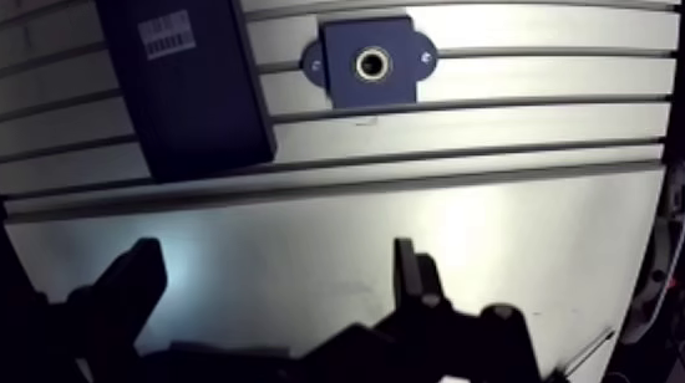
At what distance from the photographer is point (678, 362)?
1.77 meters

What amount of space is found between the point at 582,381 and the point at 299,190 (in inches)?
20.31

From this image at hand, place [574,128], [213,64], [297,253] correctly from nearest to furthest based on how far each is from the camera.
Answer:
[213,64]
[574,128]
[297,253]

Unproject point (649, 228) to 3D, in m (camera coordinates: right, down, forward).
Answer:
(0.365, 0.044, 0.483)

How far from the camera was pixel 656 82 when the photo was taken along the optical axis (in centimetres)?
41.4

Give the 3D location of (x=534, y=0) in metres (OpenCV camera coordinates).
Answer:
(0.175, -0.177, 0.389)

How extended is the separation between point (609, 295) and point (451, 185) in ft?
0.92

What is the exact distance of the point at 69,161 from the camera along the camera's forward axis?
0.46 m

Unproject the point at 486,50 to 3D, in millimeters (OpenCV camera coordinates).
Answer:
(132, -131, 414)

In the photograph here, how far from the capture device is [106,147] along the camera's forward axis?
1.503ft

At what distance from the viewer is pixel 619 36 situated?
394 millimetres

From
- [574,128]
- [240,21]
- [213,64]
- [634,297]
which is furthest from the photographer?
[634,297]

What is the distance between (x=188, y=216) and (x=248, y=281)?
10.1 cm

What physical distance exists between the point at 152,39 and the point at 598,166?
18.44 inches

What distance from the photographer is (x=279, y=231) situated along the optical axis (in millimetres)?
491

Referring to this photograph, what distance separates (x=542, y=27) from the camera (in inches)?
15.59

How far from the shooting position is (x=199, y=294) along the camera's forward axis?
20.95 inches

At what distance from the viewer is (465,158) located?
1.520ft

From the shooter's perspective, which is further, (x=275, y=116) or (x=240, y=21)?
(x=275, y=116)

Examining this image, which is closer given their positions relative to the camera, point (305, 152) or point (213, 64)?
point (213, 64)

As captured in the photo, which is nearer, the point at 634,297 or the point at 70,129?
the point at 70,129

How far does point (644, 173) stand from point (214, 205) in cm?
46.5

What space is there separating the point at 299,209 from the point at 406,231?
112 mm
